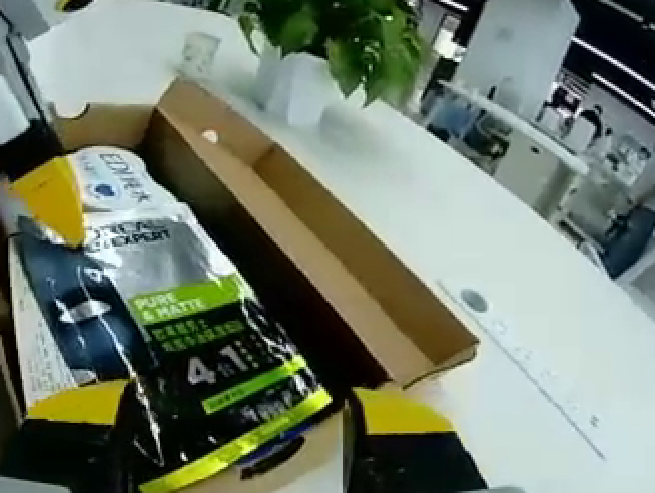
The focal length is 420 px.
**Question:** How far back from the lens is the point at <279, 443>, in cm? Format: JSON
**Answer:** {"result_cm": 17.7}

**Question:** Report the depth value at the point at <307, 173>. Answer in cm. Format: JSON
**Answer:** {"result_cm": 42.6}

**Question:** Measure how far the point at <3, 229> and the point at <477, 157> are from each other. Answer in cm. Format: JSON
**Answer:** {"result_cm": 403.1}

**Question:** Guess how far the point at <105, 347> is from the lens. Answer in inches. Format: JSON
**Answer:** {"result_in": 6.4}

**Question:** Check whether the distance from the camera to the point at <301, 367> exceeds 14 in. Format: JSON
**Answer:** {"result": false}

